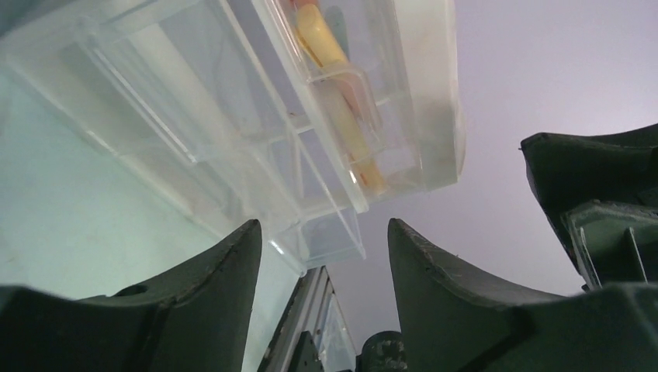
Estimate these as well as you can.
Lateral offset, tool tip to the yellow stick @ x=342, y=86? Answer: Right by 1.0 centimetres
Along the gripper's pointing direction, would the yellow stick @ x=342, y=86 lie beyond a 25 centimetres advance? Answer: No
